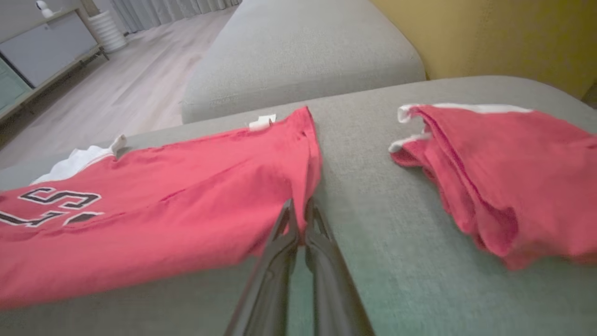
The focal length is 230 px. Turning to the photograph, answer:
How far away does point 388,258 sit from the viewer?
0.530 ft

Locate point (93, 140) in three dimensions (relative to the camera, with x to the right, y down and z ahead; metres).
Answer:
(-1.111, -0.250, 1.204)

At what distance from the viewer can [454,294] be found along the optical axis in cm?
14.2

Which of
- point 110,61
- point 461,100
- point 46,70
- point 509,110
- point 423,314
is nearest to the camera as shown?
point 423,314

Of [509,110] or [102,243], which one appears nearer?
[102,243]

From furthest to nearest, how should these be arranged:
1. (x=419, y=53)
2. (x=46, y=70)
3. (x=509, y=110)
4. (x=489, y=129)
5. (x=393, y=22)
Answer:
(x=46, y=70)
(x=393, y=22)
(x=419, y=53)
(x=509, y=110)
(x=489, y=129)

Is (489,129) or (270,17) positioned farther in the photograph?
(270,17)

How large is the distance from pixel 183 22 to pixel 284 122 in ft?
11.494

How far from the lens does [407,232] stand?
0.564ft

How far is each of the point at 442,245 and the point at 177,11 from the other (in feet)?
13.071

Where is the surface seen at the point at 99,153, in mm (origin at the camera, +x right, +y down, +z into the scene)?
(-265, -43, 297)

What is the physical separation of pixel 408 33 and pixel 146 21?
3844mm

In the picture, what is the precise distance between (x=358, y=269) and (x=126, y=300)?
0.586 feet

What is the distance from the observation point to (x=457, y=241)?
0.162 metres

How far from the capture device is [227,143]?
27.1 centimetres

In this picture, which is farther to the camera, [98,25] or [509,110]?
[98,25]

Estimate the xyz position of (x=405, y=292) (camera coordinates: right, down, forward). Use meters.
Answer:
(0.069, 0.068, 0.147)

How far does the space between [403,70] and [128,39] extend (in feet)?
12.239

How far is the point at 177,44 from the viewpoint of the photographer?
2143 mm

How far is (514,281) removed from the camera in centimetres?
14.1

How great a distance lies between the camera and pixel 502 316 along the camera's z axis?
0.131 metres

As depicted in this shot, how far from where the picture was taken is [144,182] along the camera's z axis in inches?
9.32

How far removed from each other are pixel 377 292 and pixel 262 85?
1.459 ft
